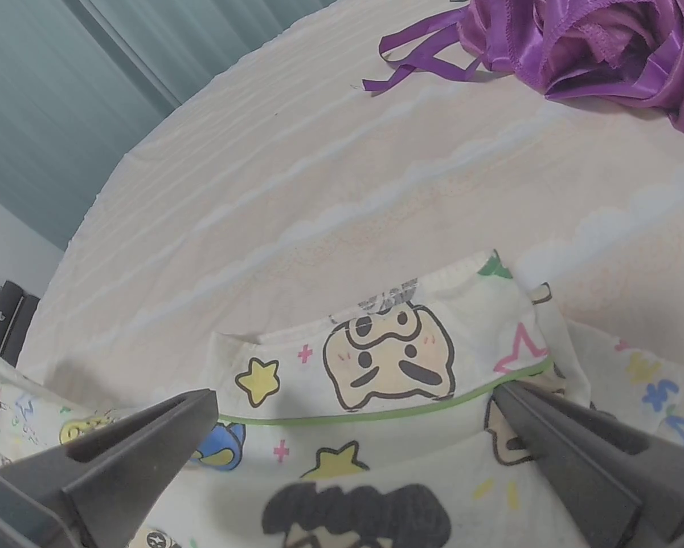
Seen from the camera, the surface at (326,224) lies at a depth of 7 inches.
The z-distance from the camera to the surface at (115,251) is 15 inches.
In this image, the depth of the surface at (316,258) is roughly 6 inches.
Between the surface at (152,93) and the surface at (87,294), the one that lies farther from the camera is the surface at (152,93).
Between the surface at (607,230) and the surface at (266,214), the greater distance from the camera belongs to the surface at (266,214).
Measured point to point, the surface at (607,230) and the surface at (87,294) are 22 inches apart.
